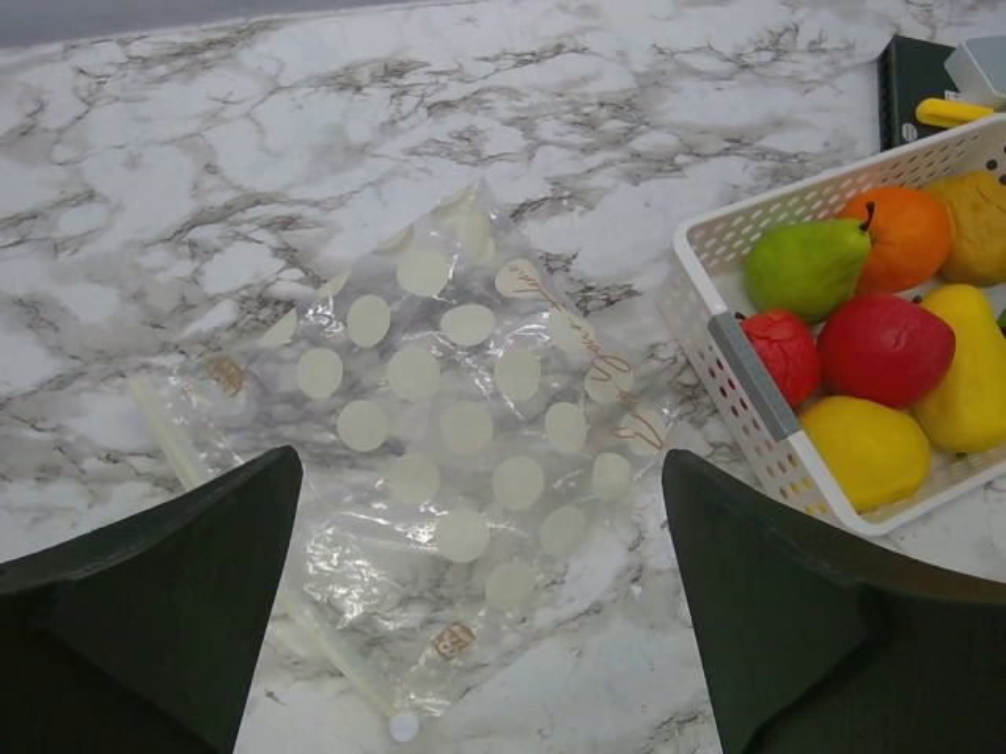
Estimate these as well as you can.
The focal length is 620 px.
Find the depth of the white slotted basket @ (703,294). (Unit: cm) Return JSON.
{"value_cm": 36.4}
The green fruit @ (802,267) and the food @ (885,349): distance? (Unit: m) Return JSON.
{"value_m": 0.072}
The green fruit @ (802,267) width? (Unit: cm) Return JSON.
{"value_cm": 7.8}
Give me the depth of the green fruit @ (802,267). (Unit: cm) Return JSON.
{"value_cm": 39.7}
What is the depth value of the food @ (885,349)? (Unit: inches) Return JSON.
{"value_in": 14.5}
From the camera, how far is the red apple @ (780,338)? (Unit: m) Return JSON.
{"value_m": 0.377}
